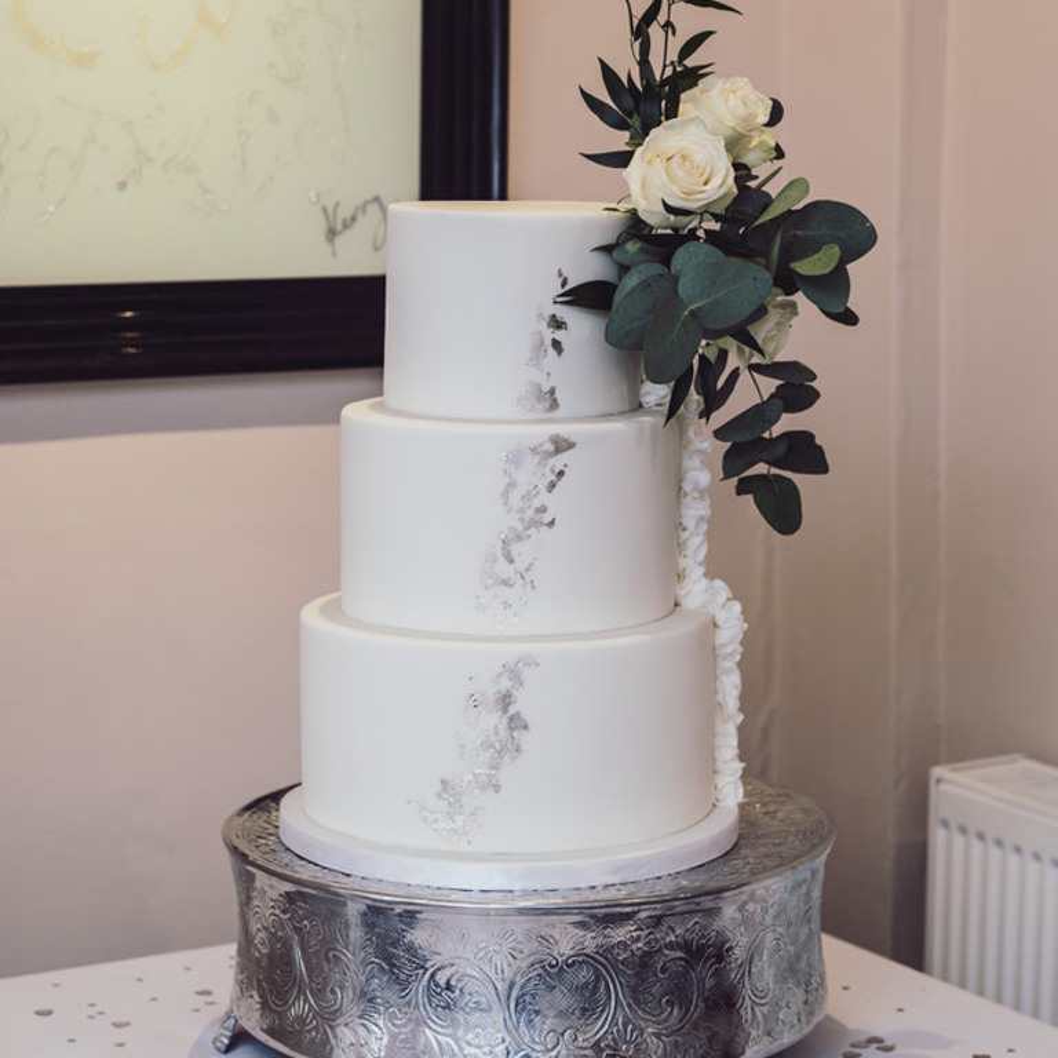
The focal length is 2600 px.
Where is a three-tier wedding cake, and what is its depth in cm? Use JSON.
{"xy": [517, 588], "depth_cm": 156.1}
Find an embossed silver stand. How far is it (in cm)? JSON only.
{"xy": [533, 956], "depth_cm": 151.3}
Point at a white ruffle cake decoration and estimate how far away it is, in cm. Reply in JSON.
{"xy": [706, 584], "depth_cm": 165.1}
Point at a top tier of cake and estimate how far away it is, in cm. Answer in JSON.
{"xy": [499, 313], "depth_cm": 155.9}
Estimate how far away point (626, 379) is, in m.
1.605
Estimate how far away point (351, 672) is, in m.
1.581
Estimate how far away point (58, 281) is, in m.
1.956
